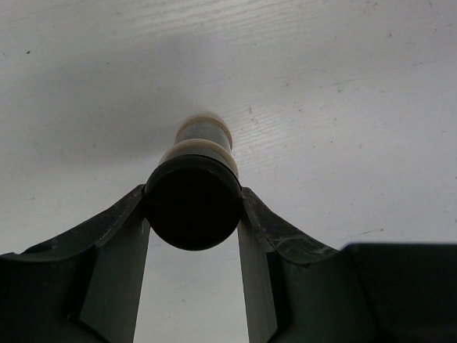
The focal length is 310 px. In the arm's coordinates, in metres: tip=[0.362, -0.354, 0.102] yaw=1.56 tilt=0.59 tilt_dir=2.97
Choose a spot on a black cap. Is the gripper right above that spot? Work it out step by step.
Black cap: pixel (192, 202)
Going straight down, the gripper lands at: (194, 192)
Error right in the image ~ -0.002 m
Error up in the image ~ 0.007 m (measured parallel to the ground, though from here the point appears below the landing spot)
Image right, in the arm's axes = (cos(yaw), sin(yaw)) = (cos(1.56), sin(1.56)) = (0.011, 1.000)
Image up, in the arm's axes = (-sin(yaw), cos(yaw)) = (-1.000, 0.011)
Move = error right * image right + error up * image up = -0.002 * (0.011, 1.000) + 0.007 * (-1.000, 0.011) = (-0.007, -0.002) m
New position = tip + move = (0.362, -0.354) + (-0.007, -0.002) = (0.355, -0.356) m
Length of the move = sqrt((-0.007)**2 + (-0.002)**2) = 0.007 m
Lined up (within 0.02 m)? 0.007 < 0.02, so yes
